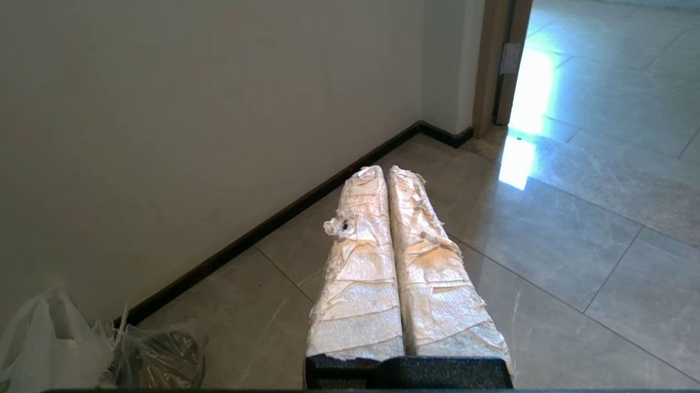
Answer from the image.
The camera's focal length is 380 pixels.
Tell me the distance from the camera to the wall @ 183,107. 80.5 centimetres
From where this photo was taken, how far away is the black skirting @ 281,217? 114.5 centimetres
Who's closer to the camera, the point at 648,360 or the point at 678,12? The point at 648,360
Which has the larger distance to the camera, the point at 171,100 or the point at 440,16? The point at 440,16
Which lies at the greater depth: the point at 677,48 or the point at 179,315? The point at 677,48
